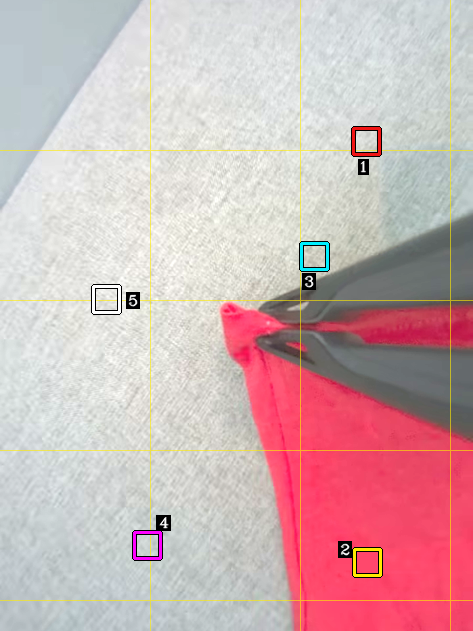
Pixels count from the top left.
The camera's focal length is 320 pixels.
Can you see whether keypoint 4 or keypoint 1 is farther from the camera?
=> Keypoint 1.
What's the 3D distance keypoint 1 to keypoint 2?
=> 15.7 centimetres.
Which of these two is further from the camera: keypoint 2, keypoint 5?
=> Keypoint 5.
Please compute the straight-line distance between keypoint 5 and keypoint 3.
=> 8.7 centimetres.
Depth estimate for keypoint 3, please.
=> 12.9 centimetres.
